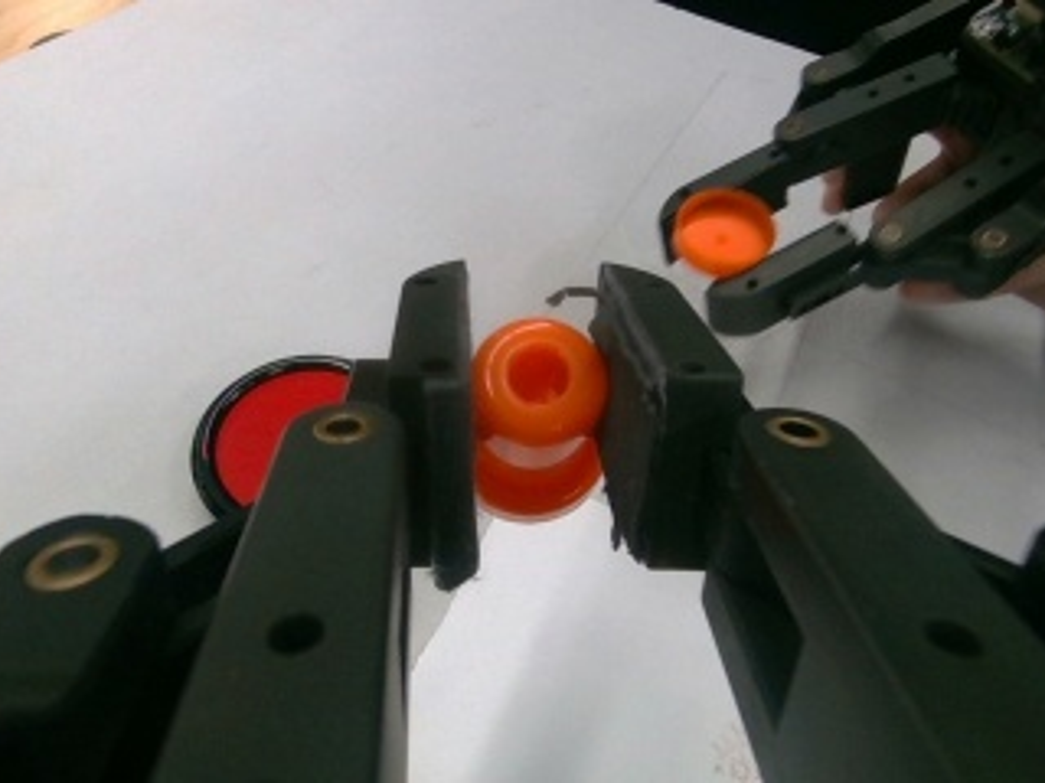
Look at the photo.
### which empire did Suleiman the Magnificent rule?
the Ottoman Empire

### Width of the cap at 723,233 please. A rough figure will do.
Around 3 cm across.

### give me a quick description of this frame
A dark gripper is closed around a small orange and clear object over a pale work surface, with a second gripper at the upper right holding an orange cap-like piece and a round red disc with a black rim at the left.

### Let me know the depth of the small orange bottle at 540,406. A rough figure will do.
10 cm, roughly.

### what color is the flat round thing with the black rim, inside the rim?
It's red inside the rim.

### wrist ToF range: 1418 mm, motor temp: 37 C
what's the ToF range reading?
1418 mm

